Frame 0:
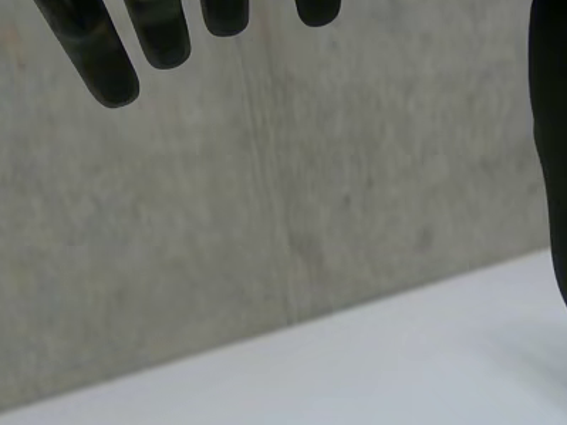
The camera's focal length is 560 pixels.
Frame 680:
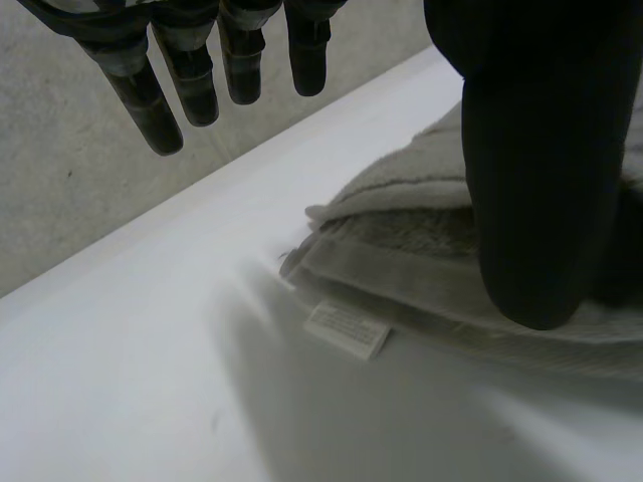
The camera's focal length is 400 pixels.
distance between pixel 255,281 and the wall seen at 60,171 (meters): 0.450
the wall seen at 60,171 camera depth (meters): 0.549
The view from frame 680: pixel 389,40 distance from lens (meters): 0.718
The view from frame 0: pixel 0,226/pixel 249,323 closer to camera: pixel 0,226
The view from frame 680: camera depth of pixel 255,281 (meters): 0.263
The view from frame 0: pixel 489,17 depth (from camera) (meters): 0.762
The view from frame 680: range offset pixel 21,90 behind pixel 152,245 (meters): 0.076
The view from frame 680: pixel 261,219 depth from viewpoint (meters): 0.347
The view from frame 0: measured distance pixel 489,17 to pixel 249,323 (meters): 0.534
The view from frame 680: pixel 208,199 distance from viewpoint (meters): 0.493
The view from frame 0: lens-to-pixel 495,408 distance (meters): 0.481
